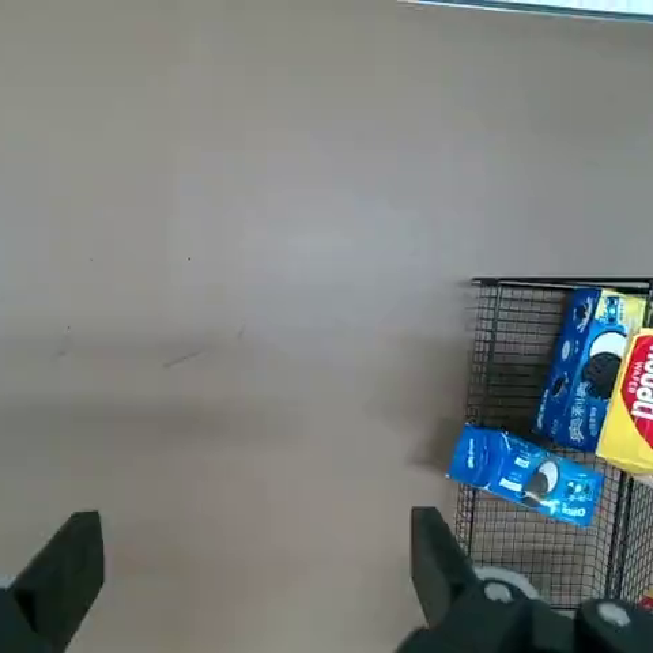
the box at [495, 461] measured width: 5.8cm
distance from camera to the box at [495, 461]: 50.0cm
